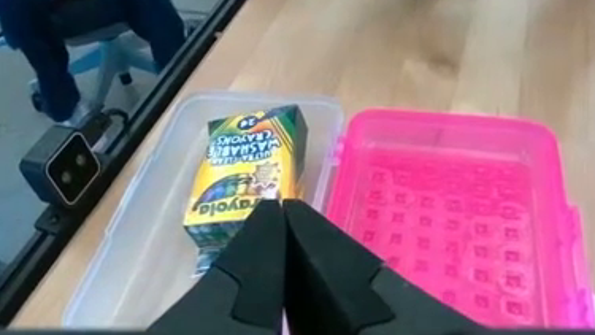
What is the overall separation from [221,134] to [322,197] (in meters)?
0.092

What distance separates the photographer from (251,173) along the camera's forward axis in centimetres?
33.5

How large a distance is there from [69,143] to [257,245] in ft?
1.045

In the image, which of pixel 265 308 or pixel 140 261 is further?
pixel 140 261

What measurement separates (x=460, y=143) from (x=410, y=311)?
338 mm

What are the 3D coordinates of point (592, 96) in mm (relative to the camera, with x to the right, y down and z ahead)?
(224, -55, 420)

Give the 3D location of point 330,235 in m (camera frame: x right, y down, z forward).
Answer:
(0.005, 0.012, 0.090)

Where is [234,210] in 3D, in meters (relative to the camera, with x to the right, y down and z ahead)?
(-0.040, 0.026, 0.318)

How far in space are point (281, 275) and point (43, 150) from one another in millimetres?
329

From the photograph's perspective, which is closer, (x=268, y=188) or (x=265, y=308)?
(x=265, y=308)

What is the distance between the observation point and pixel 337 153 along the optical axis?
36.4 cm

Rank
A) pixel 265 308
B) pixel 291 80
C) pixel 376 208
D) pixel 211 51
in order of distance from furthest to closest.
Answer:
pixel 211 51 > pixel 291 80 > pixel 376 208 > pixel 265 308

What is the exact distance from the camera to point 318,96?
1.352ft

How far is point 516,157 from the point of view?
375 millimetres

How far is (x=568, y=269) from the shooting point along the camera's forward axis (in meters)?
0.308

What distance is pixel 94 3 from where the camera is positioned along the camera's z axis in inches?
47.03

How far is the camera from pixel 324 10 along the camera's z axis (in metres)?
0.539

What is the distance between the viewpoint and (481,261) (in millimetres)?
326

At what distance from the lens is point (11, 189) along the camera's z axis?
1.491 meters

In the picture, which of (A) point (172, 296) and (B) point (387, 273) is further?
(A) point (172, 296)

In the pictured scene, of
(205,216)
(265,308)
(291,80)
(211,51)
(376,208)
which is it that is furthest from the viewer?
(211,51)

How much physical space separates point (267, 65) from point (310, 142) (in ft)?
0.393

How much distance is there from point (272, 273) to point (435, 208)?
0.971 feet
